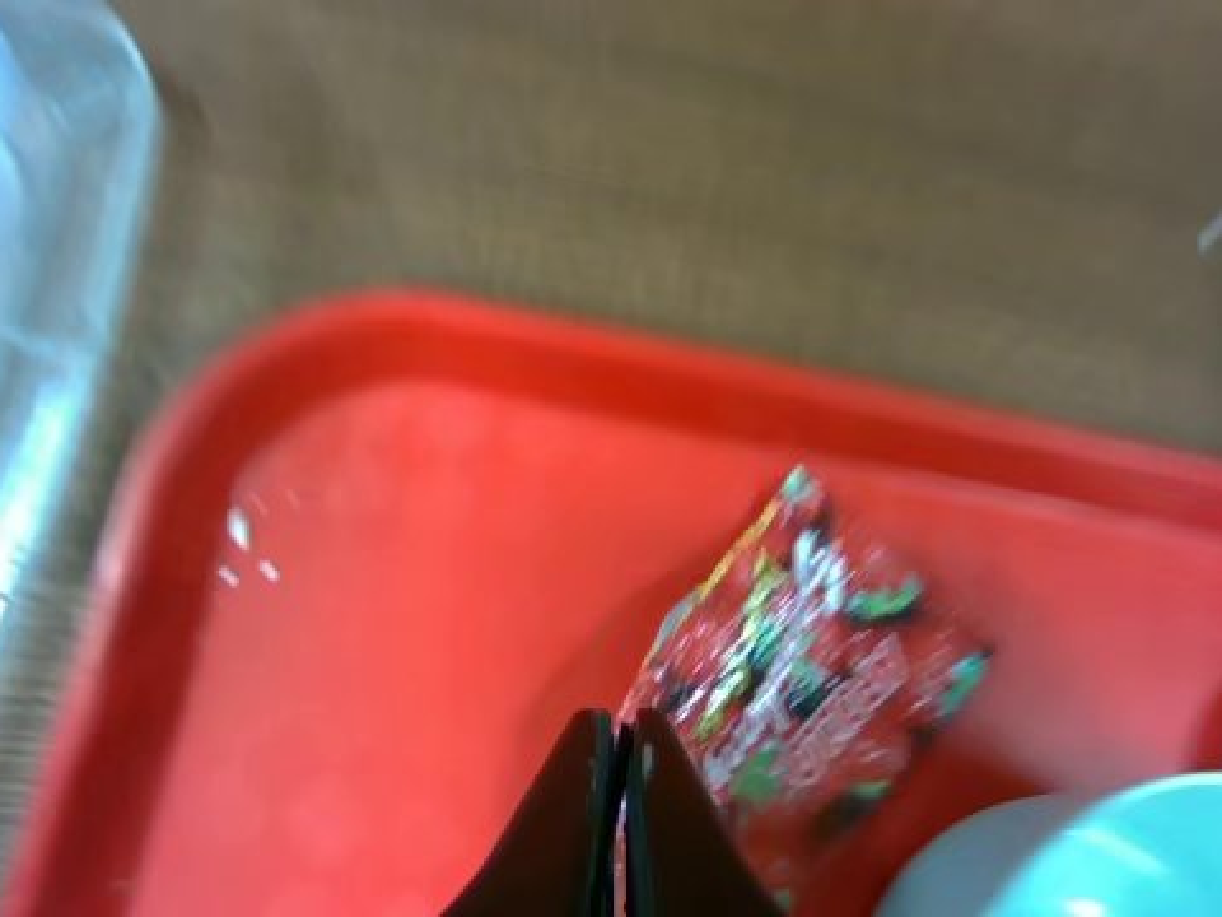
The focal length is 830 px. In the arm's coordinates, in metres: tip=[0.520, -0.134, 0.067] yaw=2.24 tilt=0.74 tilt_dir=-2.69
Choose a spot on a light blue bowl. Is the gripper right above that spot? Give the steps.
Light blue bowl: at (1205, 844)
Going straight down, the gripper lands at: (550, 724)
Gap right in the image ≈ 0.116 m
Gap up in the image ≈ -0.020 m
Image right, in the arm's axes = (cos(yaw), sin(yaw)) = (cos(2.24), sin(2.24)) = (-0.620, 0.784)
Image up, in the arm's axes = (-sin(yaw), cos(yaw)) = (-0.784, -0.620)
Move = gap right × image right + gap up × image up = 0.116 × (-0.620, 0.784) + (-0.020) × (-0.784, -0.620) = (-0.056, 0.103) m
New position = tip + move = (0.520, -0.134) + (-0.056, 0.103) = (0.464, -0.031) m
Length of the move = √((-0.056)² + 0.103²) = 0.117 m
Lined up (within 0.02 m)? 0.117 ≥ 0.02, so no
